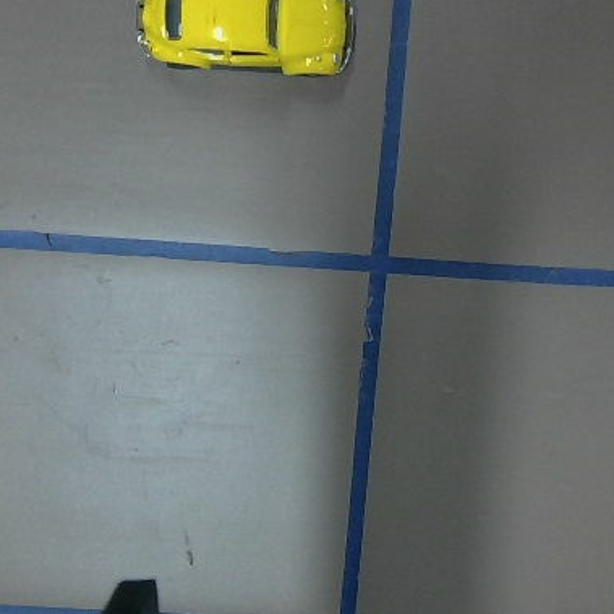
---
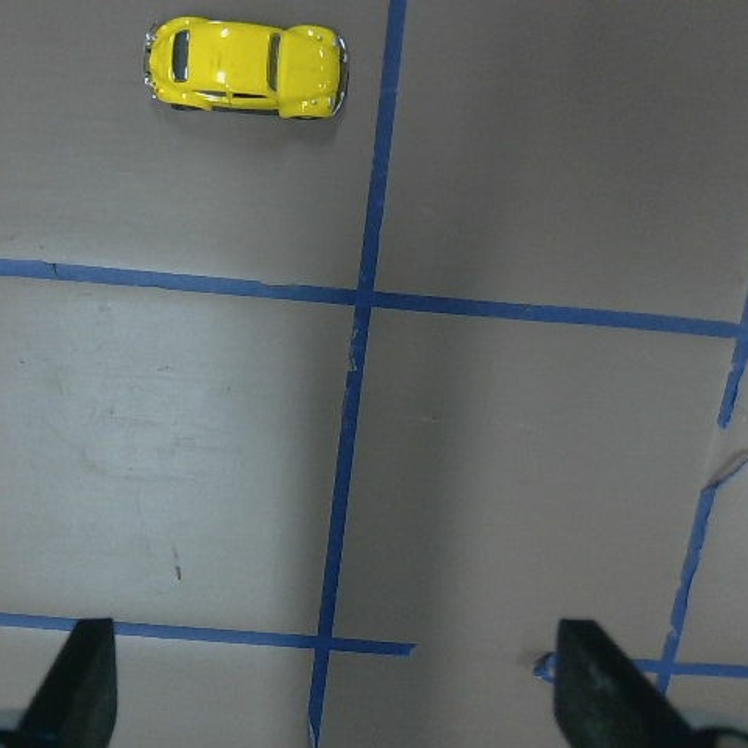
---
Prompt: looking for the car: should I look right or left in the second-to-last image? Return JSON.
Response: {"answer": "left"}

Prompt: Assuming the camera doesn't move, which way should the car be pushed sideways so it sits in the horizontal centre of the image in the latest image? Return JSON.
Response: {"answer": "right"}

